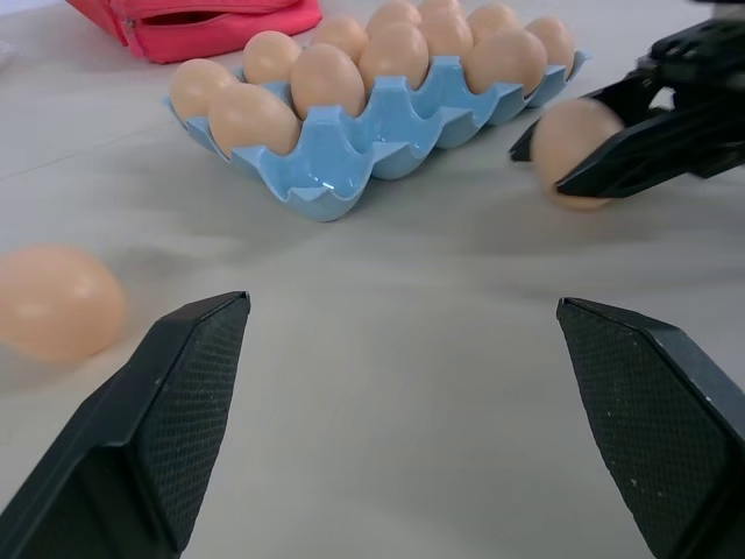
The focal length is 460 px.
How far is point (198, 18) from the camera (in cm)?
39.1
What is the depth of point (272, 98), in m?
0.23
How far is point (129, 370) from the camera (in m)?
0.07
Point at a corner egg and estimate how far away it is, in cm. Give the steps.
Pixel: (247, 115)
Edges: (208, 121), (296, 117)
Apparent size = sqrt((296 - 208)^2 + (121 - 117)^2) = 88 px
Physical size ≈ 4.3 cm
Distance = focal length * physical size / apparent size = 460 * 4.3 / 88 = 22.5 cm
